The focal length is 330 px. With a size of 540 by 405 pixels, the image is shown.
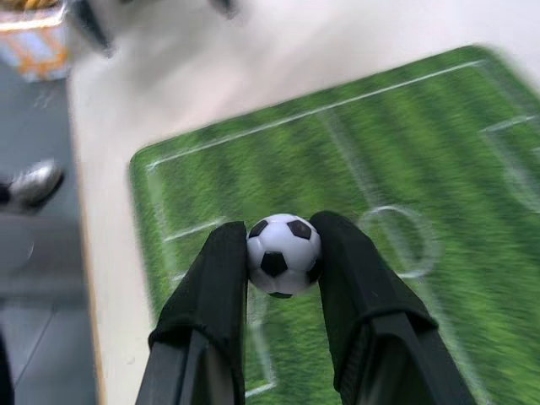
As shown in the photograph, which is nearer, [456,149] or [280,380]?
[280,380]

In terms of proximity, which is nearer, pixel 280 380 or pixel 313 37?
pixel 280 380

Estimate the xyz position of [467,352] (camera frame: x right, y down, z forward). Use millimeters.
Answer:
(83, 62, 135)

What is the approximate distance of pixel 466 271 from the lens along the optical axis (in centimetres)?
14.9

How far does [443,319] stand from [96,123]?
222 mm

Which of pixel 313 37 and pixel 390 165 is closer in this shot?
pixel 390 165

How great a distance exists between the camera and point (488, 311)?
0.462 ft

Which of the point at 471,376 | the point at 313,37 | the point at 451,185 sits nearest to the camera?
the point at 471,376

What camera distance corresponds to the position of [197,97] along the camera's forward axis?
0.708 feet

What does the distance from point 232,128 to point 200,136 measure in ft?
0.064

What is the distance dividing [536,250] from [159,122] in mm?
212

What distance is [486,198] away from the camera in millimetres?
164

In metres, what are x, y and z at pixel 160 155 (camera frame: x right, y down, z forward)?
(-0.061, -0.027, 0.194)

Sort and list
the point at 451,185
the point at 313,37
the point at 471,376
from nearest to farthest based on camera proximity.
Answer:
the point at 471,376
the point at 451,185
the point at 313,37

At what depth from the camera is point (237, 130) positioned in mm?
198

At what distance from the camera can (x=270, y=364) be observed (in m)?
0.140

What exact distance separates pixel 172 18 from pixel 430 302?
10.31 inches

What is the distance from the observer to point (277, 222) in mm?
88

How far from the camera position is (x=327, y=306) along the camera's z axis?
0.079m

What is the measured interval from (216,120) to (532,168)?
0.174m

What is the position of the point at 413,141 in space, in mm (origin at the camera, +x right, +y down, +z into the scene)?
(81, -33, 183)

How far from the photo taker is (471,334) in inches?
5.42
